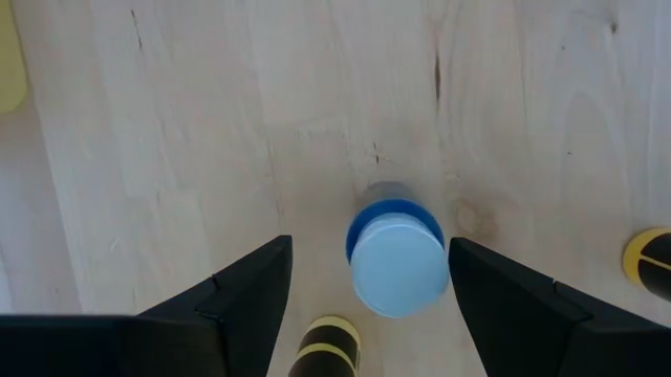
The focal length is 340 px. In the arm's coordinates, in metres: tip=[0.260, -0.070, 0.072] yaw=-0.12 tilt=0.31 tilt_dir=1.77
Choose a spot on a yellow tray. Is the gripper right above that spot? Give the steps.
Yellow tray: at (17, 88)
Spot straight below the gripper: (370, 250)
Error right in the picture ~ -0.208 m
Error up in the picture ~ 0.078 m
Picture right, in the arm's axes = (cos(yaw), sin(yaw)) = (cos(-0.12), sin(-0.12)) = (0.993, -0.120)
Picture up, in the arm's axes = (-sin(yaw), cos(yaw)) = (0.120, 0.993)
Move = error right * picture right + error up * picture up = -0.208 * (0.993, -0.120) + 0.078 * (0.120, 0.993) = (-0.197, 0.102) m
Target = tip + move = (0.260, -0.070) + (-0.197, 0.102) = (0.063, 0.032) m
Length of the move = sqrt((-0.197)**2 + 0.102**2) = 0.222 m
Lined up (within 0.02 m)? 0.222 >= 0.02, so no
